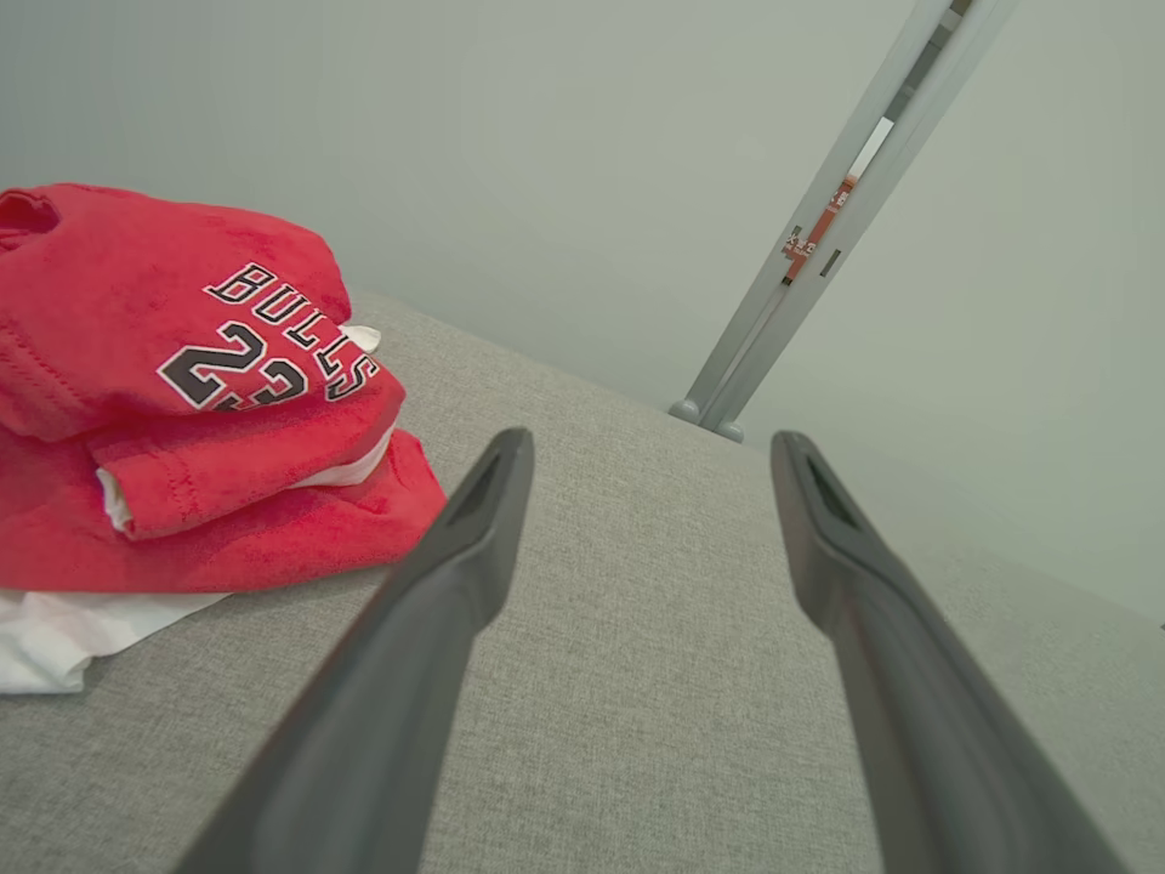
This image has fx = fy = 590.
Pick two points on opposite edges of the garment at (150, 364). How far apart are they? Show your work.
Physical size ≈ 13.4 cm
Edge pixels: (150, 198), (150, 591)
Size in pixels = 591 - 198 = 393 px
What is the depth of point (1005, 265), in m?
0.680
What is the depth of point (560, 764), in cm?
21.4
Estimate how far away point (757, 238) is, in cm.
68.3
